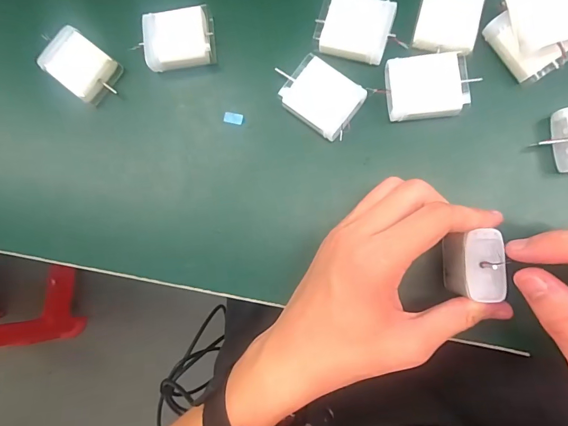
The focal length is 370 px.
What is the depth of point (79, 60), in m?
0.279
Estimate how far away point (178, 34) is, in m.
0.272
